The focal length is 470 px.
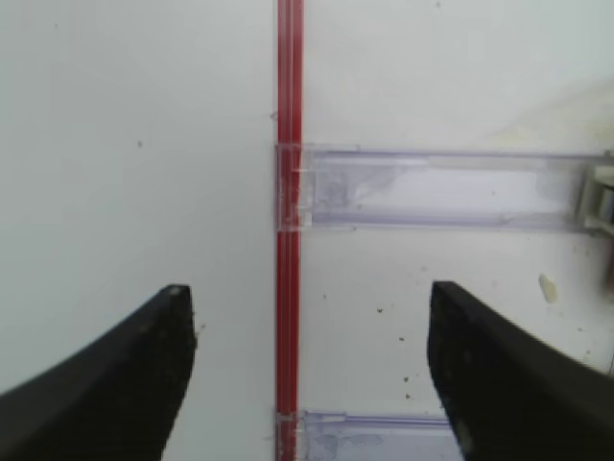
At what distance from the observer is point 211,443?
0.841 ft

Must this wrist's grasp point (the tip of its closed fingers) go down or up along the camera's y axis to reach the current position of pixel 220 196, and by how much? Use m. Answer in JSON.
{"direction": "up", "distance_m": 0.034}

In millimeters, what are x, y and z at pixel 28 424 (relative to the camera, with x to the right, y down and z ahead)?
(-36, 28, 61)

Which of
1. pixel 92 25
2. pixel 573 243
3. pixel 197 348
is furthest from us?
pixel 573 243

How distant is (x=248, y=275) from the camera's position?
0.23 m

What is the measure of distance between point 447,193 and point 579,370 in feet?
0.46

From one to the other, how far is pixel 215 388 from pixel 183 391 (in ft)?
0.52

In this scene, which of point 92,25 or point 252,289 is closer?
point 92,25

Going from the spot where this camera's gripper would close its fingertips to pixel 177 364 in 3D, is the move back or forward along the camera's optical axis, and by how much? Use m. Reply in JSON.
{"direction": "back", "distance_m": 0.027}

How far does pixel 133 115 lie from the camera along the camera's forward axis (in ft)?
0.67

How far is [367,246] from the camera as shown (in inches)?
8.65

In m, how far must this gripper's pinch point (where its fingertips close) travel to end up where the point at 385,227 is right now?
0.10

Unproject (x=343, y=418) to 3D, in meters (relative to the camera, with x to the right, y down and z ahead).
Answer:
(0.019, 0.110, 0.249)

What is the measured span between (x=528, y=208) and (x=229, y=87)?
0.466 ft

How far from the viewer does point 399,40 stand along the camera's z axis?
193 mm

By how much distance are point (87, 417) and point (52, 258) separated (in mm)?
187

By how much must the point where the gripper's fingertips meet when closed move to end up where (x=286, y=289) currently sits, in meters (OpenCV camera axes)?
(-0.012, 0.011, 0.107)

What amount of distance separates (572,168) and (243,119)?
0.14m

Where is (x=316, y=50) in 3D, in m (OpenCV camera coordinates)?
(0.003, -0.065, 0.195)

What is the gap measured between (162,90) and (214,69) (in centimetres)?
2.4

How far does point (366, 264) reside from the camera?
22.3cm

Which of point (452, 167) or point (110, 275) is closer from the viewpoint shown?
point (452, 167)

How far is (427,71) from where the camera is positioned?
0.20 metres

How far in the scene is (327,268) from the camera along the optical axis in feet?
0.73

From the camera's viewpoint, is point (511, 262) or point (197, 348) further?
point (511, 262)

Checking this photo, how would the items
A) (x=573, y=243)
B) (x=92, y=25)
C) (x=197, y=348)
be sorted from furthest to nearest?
(x=573, y=243) → (x=92, y=25) → (x=197, y=348)

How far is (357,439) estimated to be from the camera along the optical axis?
0.25 metres
